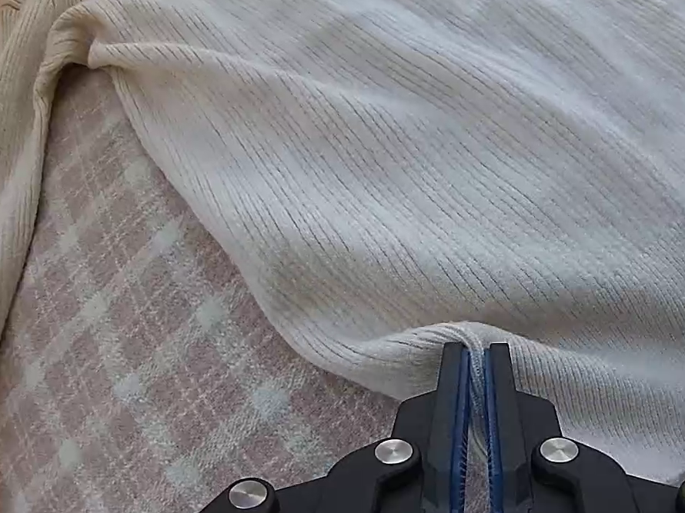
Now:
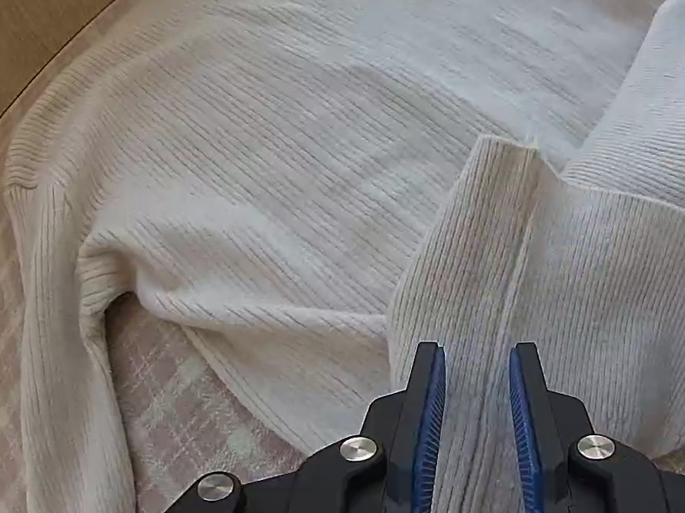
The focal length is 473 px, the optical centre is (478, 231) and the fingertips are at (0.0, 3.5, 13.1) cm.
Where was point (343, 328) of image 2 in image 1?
[273, 76]
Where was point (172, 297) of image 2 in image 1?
[116, 45]
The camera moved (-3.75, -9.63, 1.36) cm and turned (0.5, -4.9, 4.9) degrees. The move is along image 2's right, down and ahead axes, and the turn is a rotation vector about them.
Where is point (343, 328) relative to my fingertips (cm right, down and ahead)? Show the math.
Same point in image 1: (273, 76)
Lens distortion: too large to triangulate
Estimated depth ≈ 17.5 cm
Right of the camera ≈ -5.2 cm
Down from the camera ≈ 3.7 cm
From the fingertips = (right, down, depth) - fingertips = (-5.2, 3.7, 17.5) - (0.0, 3.5, 13.1) = (-5.2, 0.2, 4.4) cm
Between the fingers? no
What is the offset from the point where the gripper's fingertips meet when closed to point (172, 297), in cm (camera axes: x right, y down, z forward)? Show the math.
Same point in image 1: (116, 45)
Lens distortion: too large to triangulate
Estimated depth ≈ 17.1 cm
Right of the camera ≈ -13.2 cm
Down from the camera ≈ 2.8 cm
From the fingertips = (right, down, depth) - fingertips = (-13.2, 2.8, 17.1) - (0.0, 3.5, 13.1) = (-13.2, -0.7, 4.0) cm
Between the fingers? no
